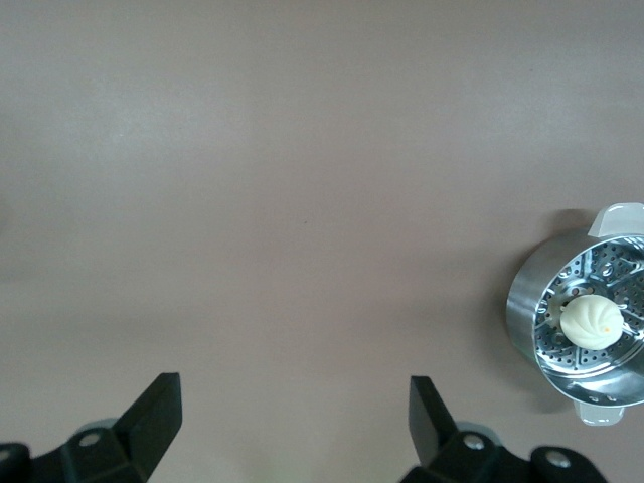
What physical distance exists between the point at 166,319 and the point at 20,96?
14.18 inches

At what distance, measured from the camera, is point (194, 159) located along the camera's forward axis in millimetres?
535

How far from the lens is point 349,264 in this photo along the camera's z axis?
56.6 centimetres

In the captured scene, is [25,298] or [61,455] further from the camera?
[25,298]

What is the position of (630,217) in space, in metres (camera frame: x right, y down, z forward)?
(0.392, -0.032, 0.494)

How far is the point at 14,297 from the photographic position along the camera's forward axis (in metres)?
0.569

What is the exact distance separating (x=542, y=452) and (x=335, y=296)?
0.477 meters

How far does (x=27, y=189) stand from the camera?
1.770 feet

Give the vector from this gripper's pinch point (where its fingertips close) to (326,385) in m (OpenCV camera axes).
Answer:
(0.014, 0.162, 0.439)

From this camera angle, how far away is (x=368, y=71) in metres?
0.517

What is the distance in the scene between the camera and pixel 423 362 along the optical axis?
1.962 feet

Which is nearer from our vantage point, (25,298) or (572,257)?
(572,257)

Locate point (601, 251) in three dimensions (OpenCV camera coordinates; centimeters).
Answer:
(40.6, 1.2, 56.6)

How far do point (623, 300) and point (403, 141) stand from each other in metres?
0.411

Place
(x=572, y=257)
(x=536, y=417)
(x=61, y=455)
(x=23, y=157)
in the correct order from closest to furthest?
(x=61, y=455) < (x=572, y=257) < (x=23, y=157) < (x=536, y=417)

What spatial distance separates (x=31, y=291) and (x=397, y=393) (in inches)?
22.51

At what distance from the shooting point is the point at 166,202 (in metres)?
0.546

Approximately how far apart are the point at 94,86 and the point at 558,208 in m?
0.666

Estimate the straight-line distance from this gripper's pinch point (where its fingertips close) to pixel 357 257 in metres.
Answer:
0.407

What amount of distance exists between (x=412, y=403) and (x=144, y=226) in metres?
0.509

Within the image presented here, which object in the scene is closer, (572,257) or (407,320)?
(572,257)

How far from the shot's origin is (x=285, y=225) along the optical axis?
55.4cm

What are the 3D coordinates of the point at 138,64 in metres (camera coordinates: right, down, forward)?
(-0.247, -0.236, 0.511)

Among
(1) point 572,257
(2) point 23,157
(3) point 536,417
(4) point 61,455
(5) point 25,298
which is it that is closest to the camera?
(4) point 61,455

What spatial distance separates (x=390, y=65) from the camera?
516mm

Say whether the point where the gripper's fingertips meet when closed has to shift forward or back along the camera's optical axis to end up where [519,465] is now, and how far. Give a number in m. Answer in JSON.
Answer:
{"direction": "back", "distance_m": 0.062}

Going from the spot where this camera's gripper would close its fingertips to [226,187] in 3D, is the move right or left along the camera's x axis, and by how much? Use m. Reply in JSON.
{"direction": "left", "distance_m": 0.125}
